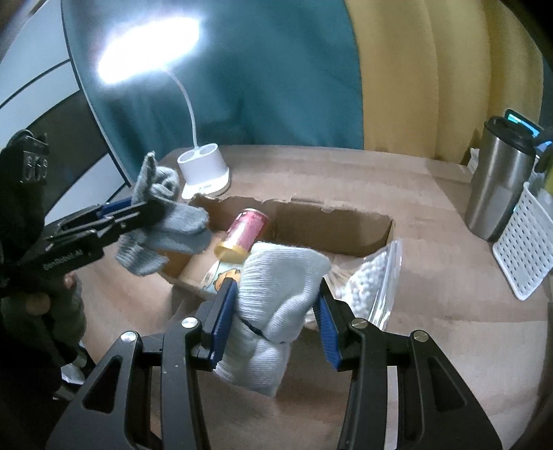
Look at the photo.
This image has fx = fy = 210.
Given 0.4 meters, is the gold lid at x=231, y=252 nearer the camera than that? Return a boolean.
true
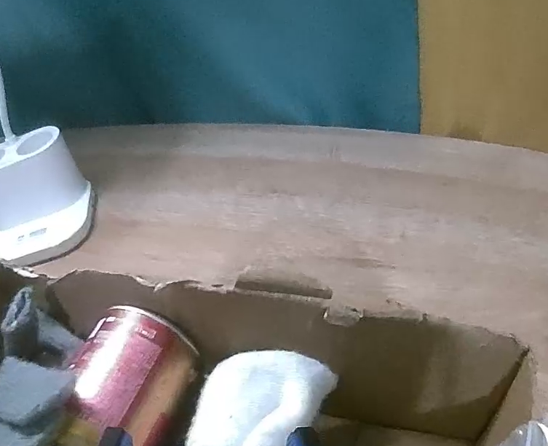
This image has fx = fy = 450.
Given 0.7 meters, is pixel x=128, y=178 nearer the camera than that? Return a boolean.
true
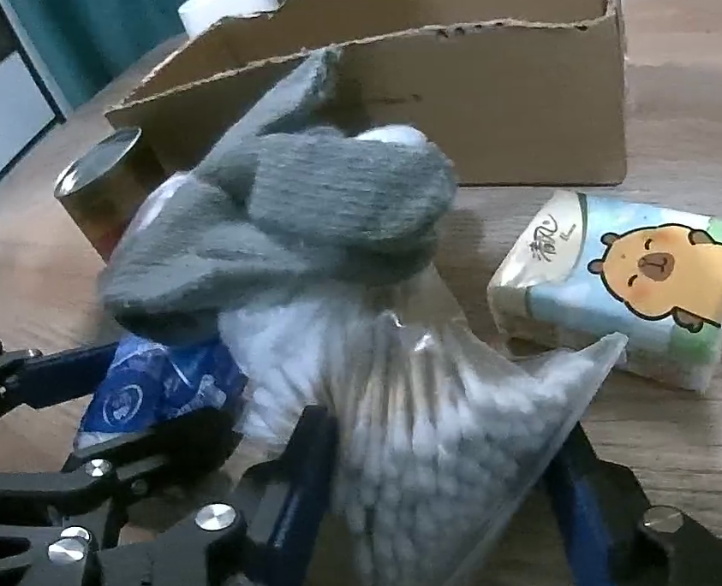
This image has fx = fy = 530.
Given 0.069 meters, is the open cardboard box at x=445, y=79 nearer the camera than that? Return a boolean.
false
